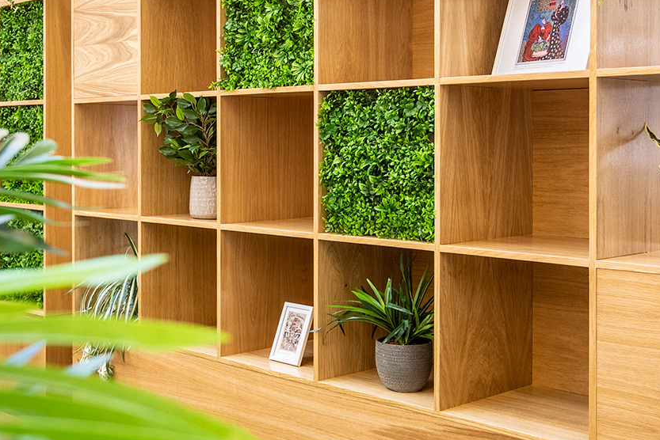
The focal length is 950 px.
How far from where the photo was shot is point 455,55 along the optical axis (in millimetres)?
2541

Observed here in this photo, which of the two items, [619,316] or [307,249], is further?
[307,249]

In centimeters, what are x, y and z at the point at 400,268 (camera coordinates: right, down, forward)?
(22, 15, 307)

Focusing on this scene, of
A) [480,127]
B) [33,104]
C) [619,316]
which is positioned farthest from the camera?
[33,104]

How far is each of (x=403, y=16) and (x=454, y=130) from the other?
65 cm

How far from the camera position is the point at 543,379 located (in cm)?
292

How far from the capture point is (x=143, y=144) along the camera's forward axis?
135 inches

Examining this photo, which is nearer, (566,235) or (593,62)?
(593,62)

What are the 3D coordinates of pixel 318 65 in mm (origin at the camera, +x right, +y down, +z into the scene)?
(-37, -465, 2816)

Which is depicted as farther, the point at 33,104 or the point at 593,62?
the point at 33,104

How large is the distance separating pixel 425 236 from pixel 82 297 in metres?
1.76

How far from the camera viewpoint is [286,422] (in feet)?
9.87

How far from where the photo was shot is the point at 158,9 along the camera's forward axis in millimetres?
3430

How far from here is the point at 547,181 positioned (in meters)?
2.87

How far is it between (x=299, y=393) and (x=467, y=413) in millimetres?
589

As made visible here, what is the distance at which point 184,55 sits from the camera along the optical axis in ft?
11.6

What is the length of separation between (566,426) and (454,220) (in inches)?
23.5

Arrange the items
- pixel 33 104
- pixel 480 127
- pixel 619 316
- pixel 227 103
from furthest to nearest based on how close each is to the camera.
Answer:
pixel 33 104, pixel 227 103, pixel 480 127, pixel 619 316

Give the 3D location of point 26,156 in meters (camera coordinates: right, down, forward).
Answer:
(-0.33, -0.07, 1.03)

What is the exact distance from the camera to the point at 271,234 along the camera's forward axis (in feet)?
10.3

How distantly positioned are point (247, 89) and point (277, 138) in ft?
1.10

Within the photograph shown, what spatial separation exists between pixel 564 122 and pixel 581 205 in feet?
0.83

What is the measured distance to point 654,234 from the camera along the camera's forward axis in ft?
8.22
